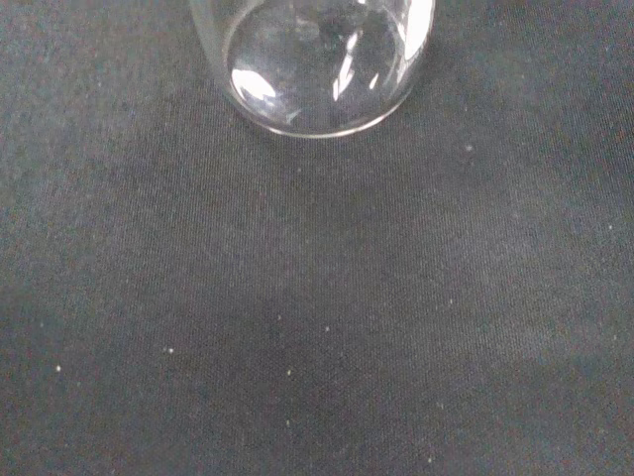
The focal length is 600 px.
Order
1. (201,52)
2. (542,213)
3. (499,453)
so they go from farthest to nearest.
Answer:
(201,52) → (542,213) → (499,453)

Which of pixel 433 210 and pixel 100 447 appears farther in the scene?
pixel 433 210

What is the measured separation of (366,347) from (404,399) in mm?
15

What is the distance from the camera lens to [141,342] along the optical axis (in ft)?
0.494

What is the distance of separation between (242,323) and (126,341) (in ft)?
0.095

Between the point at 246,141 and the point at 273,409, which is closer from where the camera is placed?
the point at 273,409

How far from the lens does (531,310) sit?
5.89 inches

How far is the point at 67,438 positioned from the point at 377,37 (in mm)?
122

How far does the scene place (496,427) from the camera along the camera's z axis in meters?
0.139

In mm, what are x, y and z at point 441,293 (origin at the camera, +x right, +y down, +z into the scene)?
(31, 14, 153)

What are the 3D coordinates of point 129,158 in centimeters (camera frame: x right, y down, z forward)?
(-5.4, -2.3, 17.3)

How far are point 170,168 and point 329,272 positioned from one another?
0.055 m

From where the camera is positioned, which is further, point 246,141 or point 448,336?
point 246,141

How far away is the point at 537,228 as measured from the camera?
15.9cm

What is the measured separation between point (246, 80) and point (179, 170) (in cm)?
3.1

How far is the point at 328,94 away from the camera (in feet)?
0.530

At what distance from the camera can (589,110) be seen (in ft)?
0.568

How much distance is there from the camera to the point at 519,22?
0.188 meters

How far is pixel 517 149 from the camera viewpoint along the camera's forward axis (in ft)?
0.554

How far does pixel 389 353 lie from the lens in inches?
5.78

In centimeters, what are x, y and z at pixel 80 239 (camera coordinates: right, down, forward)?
(-6.4, 0.0, 16.3)

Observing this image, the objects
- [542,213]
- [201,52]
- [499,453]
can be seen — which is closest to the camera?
[499,453]

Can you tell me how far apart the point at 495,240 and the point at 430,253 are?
1.7cm
